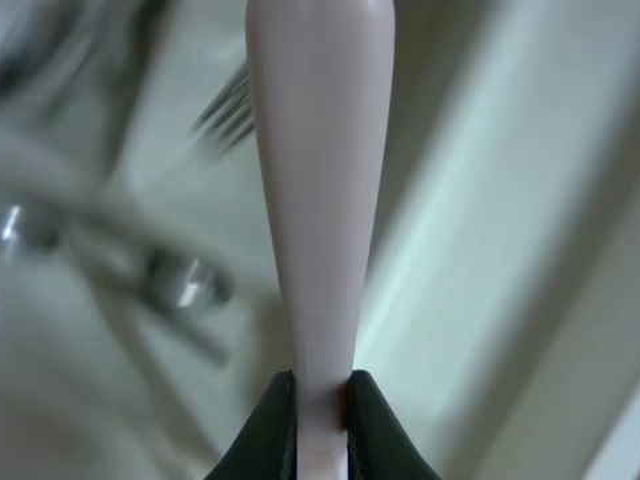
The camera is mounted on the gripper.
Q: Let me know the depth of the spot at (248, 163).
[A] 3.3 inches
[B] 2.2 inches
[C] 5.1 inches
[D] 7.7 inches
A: [D]
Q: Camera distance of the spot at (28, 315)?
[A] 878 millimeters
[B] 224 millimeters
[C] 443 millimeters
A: [B]
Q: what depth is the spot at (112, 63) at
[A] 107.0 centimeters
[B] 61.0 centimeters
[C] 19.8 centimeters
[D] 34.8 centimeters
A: [C]
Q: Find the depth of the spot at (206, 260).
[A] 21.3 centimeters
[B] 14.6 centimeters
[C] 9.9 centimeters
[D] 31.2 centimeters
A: [A]
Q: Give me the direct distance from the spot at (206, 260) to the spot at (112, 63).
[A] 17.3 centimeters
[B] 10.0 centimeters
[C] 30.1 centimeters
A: [B]
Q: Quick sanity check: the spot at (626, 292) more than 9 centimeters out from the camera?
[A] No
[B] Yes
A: [B]
